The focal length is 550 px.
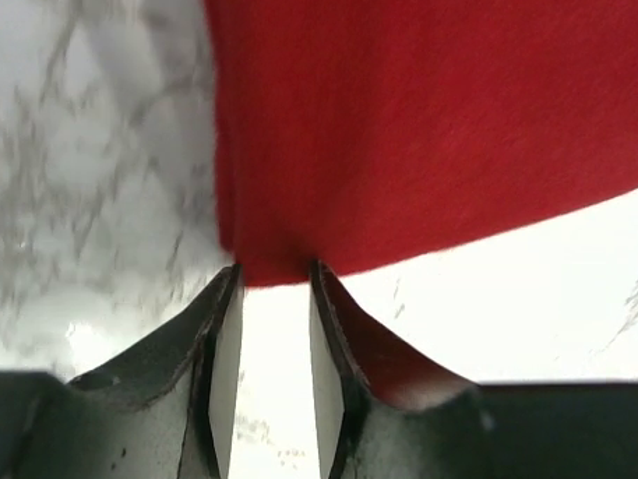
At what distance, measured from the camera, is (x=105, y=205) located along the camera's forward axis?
131 millimetres

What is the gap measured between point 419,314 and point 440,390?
140 mm

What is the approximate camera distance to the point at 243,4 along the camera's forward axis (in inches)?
4.48

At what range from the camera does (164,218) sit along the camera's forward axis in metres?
0.140

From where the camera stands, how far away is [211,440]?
0.094m

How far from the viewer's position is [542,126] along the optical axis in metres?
0.153

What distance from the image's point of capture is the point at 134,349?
0.293 ft

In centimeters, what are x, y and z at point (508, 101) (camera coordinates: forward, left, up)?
(14.6, -5.0, 3.6)

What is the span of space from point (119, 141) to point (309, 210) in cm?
5.3

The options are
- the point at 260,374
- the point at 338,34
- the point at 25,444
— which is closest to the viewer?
the point at 25,444

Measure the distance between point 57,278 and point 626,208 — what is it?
0.219 m

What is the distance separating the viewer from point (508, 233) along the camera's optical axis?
0.209 meters

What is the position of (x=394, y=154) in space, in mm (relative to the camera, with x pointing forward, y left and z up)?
(144, -19, 22)

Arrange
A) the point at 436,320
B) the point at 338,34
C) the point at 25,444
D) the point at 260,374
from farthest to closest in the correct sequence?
the point at 436,320 > the point at 260,374 > the point at 338,34 > the point at 25,444

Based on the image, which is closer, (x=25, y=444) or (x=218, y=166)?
(x=25, y=444)

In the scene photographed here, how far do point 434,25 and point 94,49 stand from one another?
0.077 meters

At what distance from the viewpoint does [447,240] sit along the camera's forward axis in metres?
0.182

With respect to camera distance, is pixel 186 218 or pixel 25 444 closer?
pixel 25 444

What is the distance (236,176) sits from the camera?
0.458 ft

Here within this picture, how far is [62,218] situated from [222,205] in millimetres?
41

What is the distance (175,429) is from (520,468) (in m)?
0.043

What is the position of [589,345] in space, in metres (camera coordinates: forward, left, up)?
(0.292, -0.138, -0.054)

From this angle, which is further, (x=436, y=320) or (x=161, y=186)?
(x=436, y=320)
